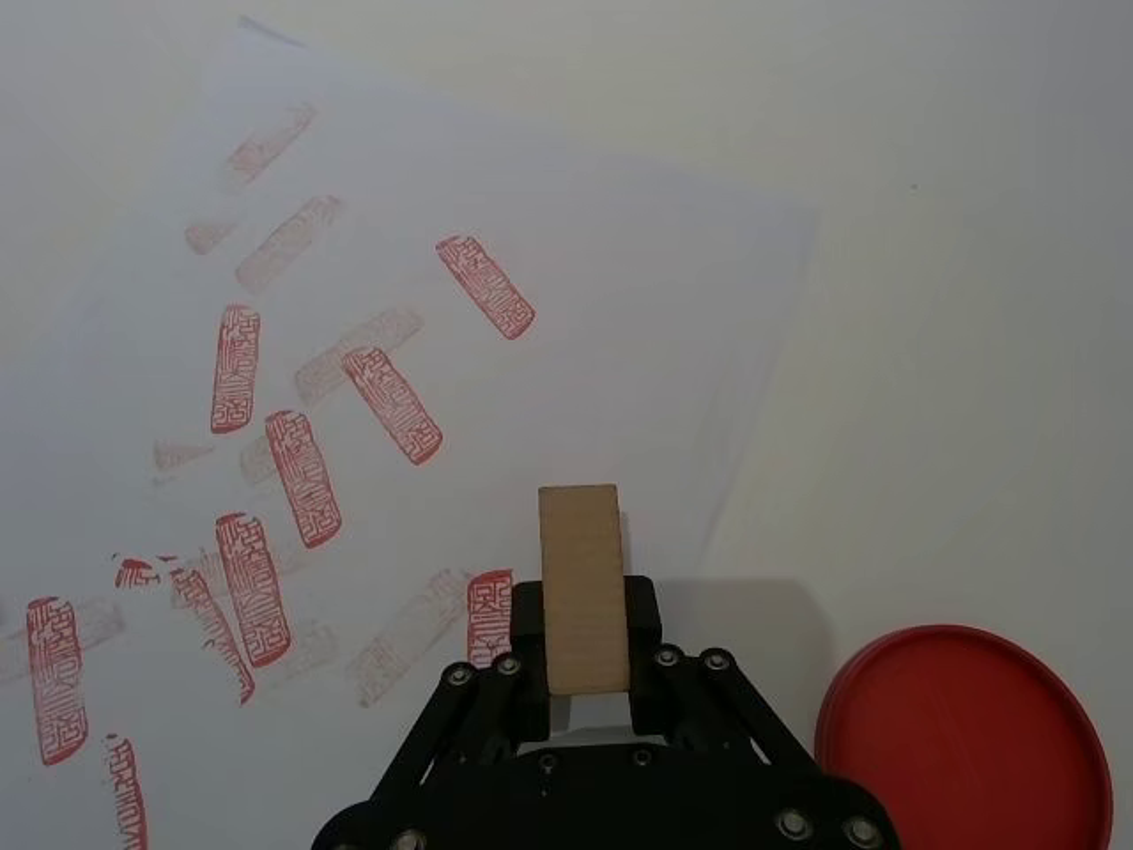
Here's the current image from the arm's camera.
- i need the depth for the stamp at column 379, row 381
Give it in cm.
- 20.0 cm
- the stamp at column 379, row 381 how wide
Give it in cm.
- 1.2 cm
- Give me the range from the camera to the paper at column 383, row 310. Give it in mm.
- 207 mm
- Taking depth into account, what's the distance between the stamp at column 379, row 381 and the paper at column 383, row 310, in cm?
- 2.3 cm
